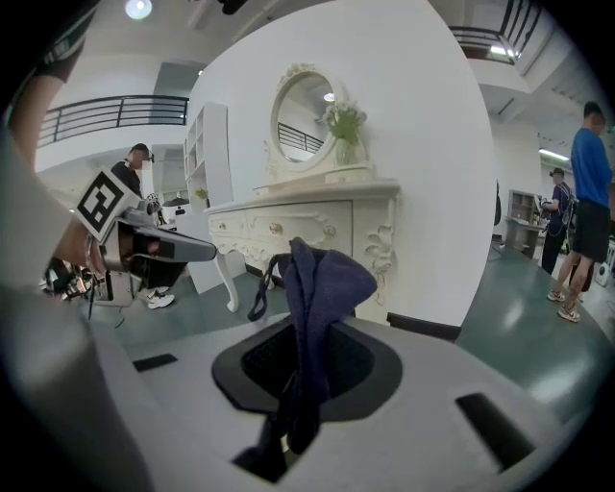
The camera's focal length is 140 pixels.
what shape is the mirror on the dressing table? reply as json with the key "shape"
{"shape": "oval"}

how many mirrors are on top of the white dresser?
there is one mirror on it.

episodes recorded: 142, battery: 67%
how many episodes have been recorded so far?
142 episodes have been recorded.

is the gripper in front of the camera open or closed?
it looks closed, pinching some dark fabric.

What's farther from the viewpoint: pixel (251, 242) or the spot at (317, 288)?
Farther: pixel (251, 242)

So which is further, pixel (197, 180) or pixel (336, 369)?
Pixel (197, 180).

